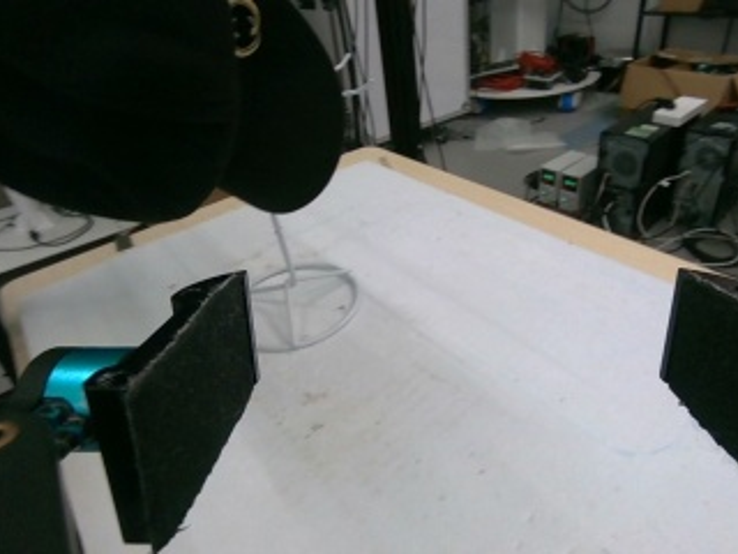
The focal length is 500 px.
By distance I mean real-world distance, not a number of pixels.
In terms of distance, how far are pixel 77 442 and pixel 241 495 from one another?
0.306 meters

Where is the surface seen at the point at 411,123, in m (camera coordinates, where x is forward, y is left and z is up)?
(1.576, -0.137, 0.484)

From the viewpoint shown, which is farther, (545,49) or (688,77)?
(545,49)

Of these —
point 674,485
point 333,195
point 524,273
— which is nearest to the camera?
point 674,485

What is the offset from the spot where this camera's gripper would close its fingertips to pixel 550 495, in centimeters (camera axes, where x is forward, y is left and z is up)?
(19.4, -9.7, -13.0)

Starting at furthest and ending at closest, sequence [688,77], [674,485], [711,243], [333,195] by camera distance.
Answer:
[688,77] → [711,243] → [333,195] → [674,485]

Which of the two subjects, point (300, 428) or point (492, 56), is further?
point (492, 56)

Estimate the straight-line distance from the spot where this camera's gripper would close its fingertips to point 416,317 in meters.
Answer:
0.360

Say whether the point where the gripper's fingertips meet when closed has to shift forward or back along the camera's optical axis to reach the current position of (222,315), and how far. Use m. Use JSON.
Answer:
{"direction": "back", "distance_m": 0.025}

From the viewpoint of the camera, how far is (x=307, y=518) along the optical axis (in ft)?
1.051

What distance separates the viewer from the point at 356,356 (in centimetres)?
43.8

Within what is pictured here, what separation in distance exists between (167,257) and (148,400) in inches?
24.03

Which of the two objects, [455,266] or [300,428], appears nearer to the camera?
[300,428]

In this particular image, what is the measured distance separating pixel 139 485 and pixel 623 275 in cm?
49.7

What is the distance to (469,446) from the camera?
0.344 m

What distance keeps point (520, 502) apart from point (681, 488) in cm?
10.0

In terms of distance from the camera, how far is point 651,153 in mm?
1465

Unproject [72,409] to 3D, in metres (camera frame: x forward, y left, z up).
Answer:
(0.070, 0.040, -0.018)

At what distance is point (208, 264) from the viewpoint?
605 millimetres

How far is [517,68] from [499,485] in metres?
2.863

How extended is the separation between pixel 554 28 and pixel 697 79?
4.335 feet

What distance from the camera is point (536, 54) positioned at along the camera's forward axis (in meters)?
2.717

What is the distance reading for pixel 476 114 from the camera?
9.412 feet

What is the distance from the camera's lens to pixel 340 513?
0.320 meters

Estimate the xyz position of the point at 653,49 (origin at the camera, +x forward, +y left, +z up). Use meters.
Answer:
(2.809, -1.673, 1.336)

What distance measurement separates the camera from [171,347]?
7.1cm

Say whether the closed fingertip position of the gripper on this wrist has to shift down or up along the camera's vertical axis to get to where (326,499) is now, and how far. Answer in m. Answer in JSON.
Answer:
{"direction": "down", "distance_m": 0.139}
